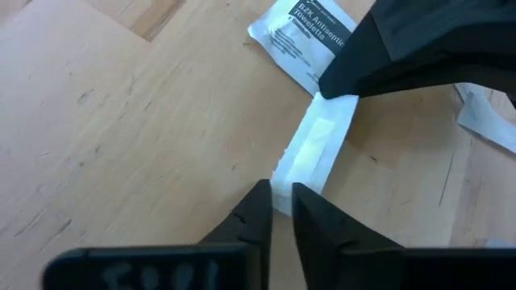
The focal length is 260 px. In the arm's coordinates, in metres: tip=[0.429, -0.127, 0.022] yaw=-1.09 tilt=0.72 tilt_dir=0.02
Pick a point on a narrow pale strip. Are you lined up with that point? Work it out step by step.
Narrow pale strip: pixel (314, 153)
Going straight down, the gripper lands at: (279, 193)
Offset right in the image ≈ 0.015 m
Offset up in the image ≈ 0.018 m
Image right, in the arm's axes = (cos(yaw), sin(yaw)) = (cos(-1.09), sin(-1.09)) = (0.462, -0.887)
Image up, in the arm's axes = (-sin(yaw), cos(yaw)) = (0.887, 0.462)
Move = offset right · image right + offset up · image up = 0.015 · (0.462, -0.887) + 0.018 · (0.887, 0.462) = (0.023, -0.005) m
Goal = tip + move = (0.429, -0.127) + (0.023, -0.005) = (0.452, -0.132) m
Distance to move = √(0.023² + (-0.005)²) = 0.024 m
Lined up (within 0.02 m)? 0.024 ≥ 0.02, so no
